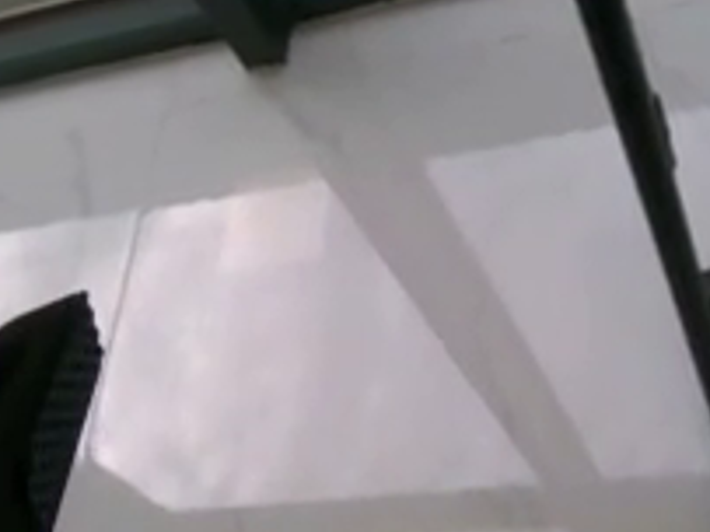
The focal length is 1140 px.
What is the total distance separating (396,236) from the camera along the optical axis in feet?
4.320

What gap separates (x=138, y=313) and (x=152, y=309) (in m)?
0.019

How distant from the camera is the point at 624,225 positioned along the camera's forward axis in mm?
1213

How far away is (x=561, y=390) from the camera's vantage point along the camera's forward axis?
115.3 centimetres

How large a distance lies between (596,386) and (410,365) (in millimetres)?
205

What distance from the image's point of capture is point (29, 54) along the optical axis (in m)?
1.600

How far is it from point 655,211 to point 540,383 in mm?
492

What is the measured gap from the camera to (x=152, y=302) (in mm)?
1393

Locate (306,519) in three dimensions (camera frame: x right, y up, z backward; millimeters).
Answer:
(-52, -268, -1184)

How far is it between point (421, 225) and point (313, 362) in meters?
0.200

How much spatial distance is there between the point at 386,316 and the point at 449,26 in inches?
15.76

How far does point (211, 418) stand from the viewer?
1286 millimetres

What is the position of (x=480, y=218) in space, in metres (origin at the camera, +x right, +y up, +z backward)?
(0.141, 0.050, -1.287)

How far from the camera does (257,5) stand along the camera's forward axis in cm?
143.9

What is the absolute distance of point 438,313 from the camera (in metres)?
1.248

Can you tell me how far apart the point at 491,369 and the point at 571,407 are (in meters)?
0.099

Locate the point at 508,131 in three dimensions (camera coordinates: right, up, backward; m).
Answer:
(0.178, 0.153, -1.331)

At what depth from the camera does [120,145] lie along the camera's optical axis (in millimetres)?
1539
